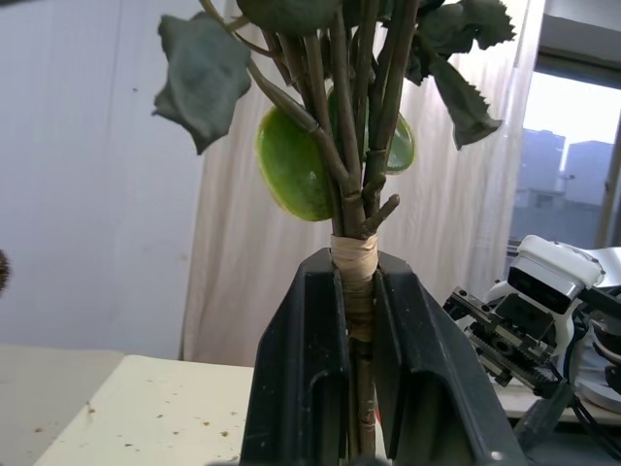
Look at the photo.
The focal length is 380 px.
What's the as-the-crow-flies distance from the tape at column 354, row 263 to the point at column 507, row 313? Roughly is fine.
Approximately 0.22 m

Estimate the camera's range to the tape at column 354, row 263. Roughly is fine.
Approximately 0.08 m

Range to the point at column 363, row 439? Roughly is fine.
Approximately 0.09 m

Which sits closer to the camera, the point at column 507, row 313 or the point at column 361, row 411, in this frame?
The point at column 361, row 411

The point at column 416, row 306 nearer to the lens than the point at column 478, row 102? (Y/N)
Y

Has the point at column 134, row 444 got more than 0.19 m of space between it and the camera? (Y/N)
Y

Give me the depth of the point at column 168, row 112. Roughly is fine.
Approximately 0.08 m

